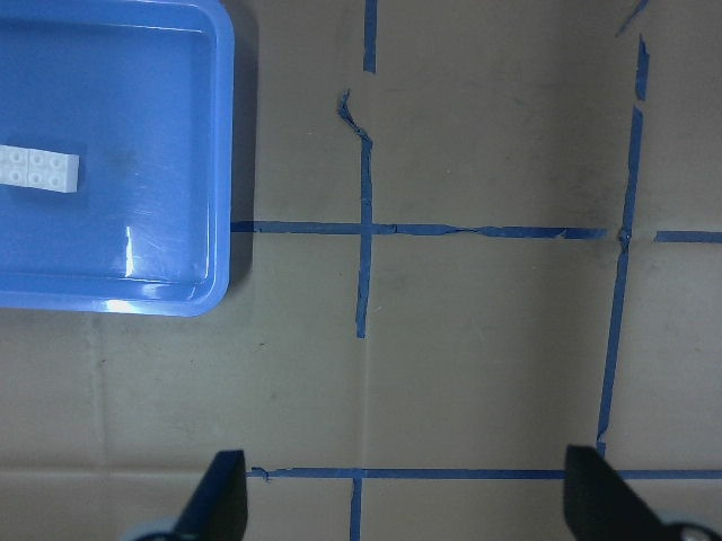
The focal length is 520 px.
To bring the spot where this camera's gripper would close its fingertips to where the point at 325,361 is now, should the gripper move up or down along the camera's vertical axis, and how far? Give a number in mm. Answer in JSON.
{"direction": "down", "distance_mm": 29}

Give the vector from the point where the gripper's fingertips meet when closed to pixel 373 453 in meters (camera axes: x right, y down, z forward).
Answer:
(-0.005, 0.122, 0.349)

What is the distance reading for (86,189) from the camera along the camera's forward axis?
1.498ft

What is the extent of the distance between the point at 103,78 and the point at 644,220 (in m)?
0.494

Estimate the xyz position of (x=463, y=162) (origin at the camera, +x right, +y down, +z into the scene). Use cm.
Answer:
(8.5, -9.3, 46.4)

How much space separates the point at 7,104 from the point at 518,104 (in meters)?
0.440

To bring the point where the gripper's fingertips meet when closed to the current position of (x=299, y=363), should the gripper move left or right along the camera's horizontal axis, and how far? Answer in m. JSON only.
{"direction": "left", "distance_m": 0.075}

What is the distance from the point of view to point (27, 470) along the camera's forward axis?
50.0 cm

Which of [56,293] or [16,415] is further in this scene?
[16,415]

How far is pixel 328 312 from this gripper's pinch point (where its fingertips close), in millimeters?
328

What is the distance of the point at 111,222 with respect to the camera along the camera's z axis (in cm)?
46.2

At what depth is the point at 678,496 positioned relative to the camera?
1.731ft

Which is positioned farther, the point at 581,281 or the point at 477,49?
the point at 581,281

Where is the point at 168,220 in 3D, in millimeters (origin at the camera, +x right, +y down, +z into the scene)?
(-177, -41, 463)

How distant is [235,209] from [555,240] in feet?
0.959

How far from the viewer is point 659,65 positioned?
45.5 cm

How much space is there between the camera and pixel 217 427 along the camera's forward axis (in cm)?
49.9

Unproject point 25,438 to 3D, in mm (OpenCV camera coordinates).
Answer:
(-327, 164, 495)

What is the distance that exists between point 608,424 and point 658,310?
0.121 m

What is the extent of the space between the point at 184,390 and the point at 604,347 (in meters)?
0.401

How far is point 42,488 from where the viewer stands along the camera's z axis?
50.4 centimetres

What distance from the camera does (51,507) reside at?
1.667 ft

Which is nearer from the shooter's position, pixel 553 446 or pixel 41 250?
pixel 41 250

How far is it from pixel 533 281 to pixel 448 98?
0.601 feet

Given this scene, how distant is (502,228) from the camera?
475mm
